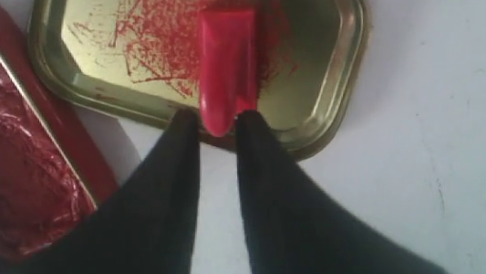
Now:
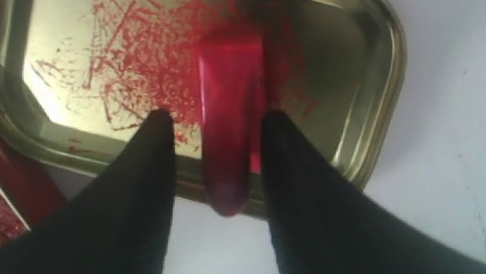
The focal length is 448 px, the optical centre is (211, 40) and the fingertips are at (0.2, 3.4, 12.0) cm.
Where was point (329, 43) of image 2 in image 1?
[310, 15]
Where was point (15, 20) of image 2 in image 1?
out of view
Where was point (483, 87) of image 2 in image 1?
[438, 57]
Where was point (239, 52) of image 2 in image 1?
[235, 22]
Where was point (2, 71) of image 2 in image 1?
[45, 30]
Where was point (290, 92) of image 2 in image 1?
[277, 56]
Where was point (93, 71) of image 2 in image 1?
[118, 33]
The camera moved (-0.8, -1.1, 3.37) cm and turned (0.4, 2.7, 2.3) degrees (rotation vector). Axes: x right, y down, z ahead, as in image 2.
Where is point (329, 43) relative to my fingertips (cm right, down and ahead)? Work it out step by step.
Match in image 1: (310, 15)
Lens distortion: small
With the camera's turn undone = (310, 15) rotated by (-0.4, -2.7, -2.3) degrees = (287, 15)
Shift in x = 287 − 329 = -42 px
Pixels from centre = 287 − 211 = 76 px
Depth = (focal length × move right − pixels from centre × move ahead) ÷ shift = (448 × (-0.8) − 76 × 3.37) ÷ (-42) = (-358.4 − 256.12) ÷ (-42) = -614.52 ÷ (-42) = 14.6 cm
Right of the camera = (x − centre x) × depth ÷ focal length = (329 − 211) × 14.6 ÷ 448 = 3.8 cm
Down from the camera = (y − centre y) × depth ÷ focal length = (43 − 40) × 14.6 ÷ 448 = 0.1 cm
Offset = (right, down, depth) − fingertips = (3.8, 0.1, 14.6) − (0.2, 3.4, 12.0) = (3.6, -3.3, 2.6) cm
If I closed now, would that point be between the fingertips? no
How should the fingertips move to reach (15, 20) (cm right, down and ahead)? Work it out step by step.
Match in image 1: out of view, so can't triangulate
Depth by eye ≈ 15.9 cm
Right of the camera = (x − centre x) × depth ÷ focal length = (15 − 211) × 15.9 ÷ 448 = -7.0 cm
Down from the camera = (y − centre y) × depth ÷ focal length = (20 − 40) × 15.9 ÷ 448 = -0.7 cm
Offset = (right, down, depth) − fingertips = (-7.0, -0.7, 15.9) − (0.2, 3.4, 12.0) = (-7.2, -4.1, 3.9) cm
If I closed now, would that point be between the fingertips? no
